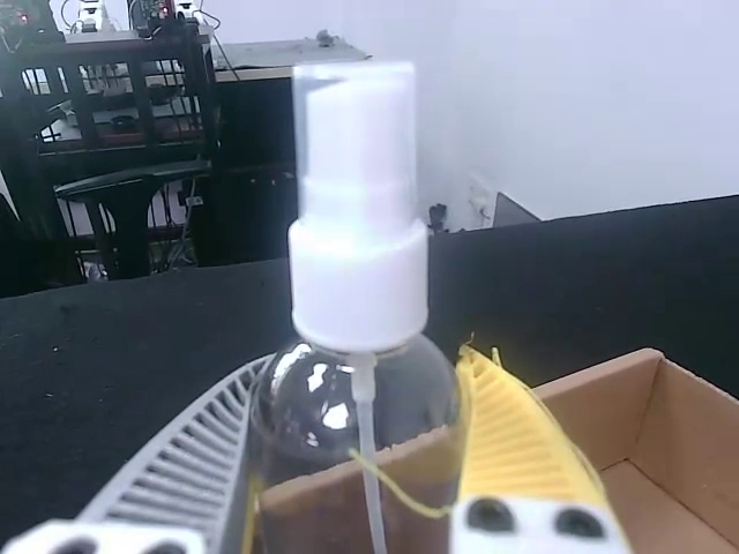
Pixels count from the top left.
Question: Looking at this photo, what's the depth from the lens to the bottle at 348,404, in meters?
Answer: The depth is 0.095 meters.

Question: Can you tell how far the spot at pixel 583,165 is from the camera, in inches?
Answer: I'd estimate 43.8 inches.

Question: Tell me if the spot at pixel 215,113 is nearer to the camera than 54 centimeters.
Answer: No

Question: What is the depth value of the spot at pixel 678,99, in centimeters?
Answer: It's 87.3 centimeters away.

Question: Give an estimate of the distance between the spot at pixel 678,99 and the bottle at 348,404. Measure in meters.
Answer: roughly 0.994 meters

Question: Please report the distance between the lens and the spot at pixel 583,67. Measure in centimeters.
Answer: Somewhere near 106.2 centimeters.

